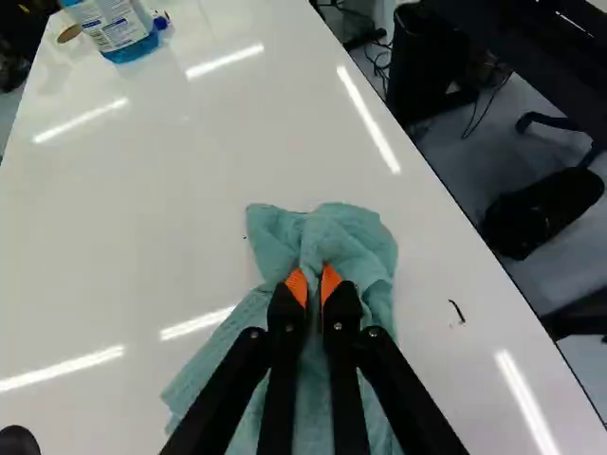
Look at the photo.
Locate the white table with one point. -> (115,218)
